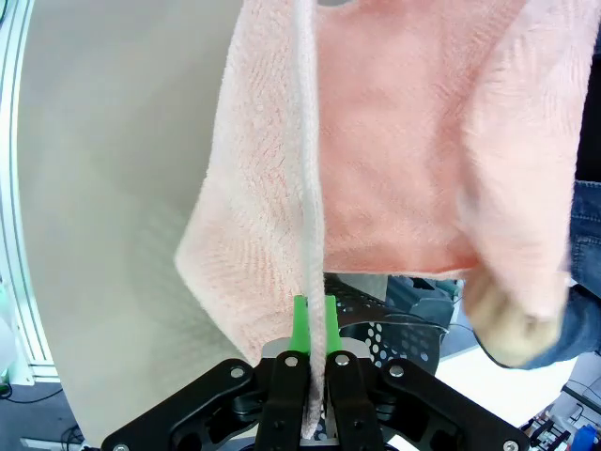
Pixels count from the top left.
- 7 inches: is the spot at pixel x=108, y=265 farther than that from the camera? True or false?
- True
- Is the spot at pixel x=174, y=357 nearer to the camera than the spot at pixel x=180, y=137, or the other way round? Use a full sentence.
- Of the spot at pixel x=180, y=137 and the spot at pixel x=174, y=357, the lower depth value goes to the spot at pixel x=180, y=137.
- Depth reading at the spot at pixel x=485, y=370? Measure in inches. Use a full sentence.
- From the look of it, the spot at pixel x=485, y=370 is 32.8 inches from the camera.
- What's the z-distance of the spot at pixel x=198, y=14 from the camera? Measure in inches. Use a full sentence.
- From the viewpoint of this photo, the spot at pixel x=198, y=14 is 15.6 inches away.
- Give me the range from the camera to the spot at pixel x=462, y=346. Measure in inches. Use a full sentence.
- The camera sees the spot at pixel x=462, y=346 at a depth of 30.7 inches.
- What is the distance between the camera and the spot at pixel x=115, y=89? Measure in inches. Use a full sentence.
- The distance from the camera to the spot at pixel x=115, y=89 is 15.2 inches.
